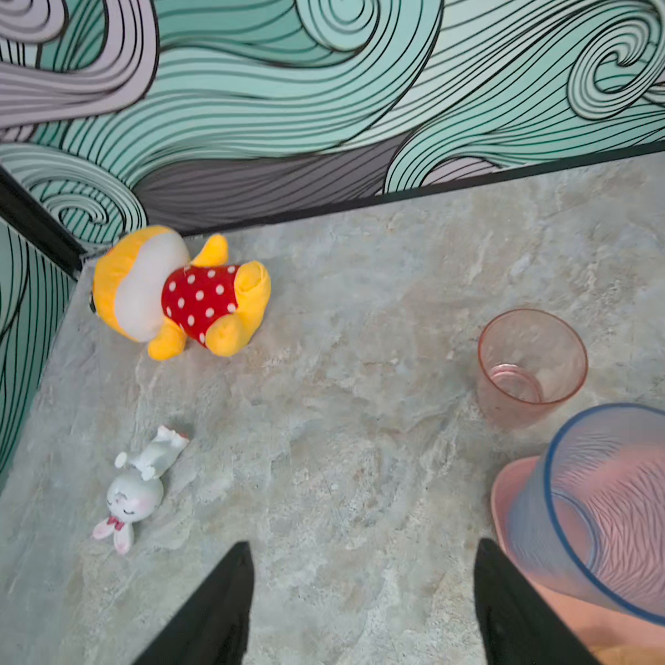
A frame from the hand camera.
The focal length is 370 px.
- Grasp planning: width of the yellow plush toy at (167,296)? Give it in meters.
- Approximately 0.108m.
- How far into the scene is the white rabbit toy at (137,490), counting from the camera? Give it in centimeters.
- 30.7cm from the camera.
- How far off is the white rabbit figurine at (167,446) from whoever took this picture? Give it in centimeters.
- About 33.5cm.
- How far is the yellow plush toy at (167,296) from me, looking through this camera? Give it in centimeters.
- Looks like 37.0cm.
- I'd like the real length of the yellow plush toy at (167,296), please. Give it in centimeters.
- I'd guess 17.1cm.
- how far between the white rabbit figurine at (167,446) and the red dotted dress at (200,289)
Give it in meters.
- Roughly 0.139m.
